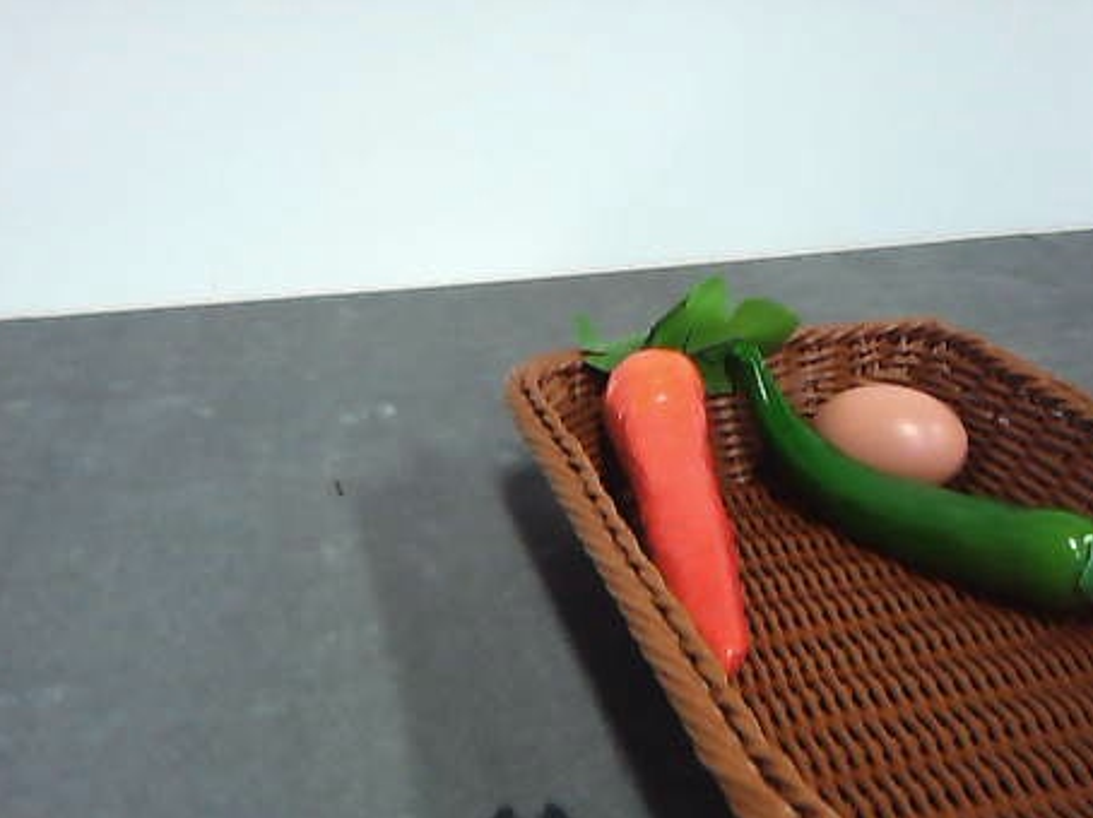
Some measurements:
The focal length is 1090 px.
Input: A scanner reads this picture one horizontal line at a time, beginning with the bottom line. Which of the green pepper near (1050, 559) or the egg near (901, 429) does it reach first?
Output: the green pepper
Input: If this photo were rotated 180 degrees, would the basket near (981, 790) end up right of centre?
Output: no
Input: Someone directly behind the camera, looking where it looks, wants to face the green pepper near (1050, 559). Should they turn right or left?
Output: right
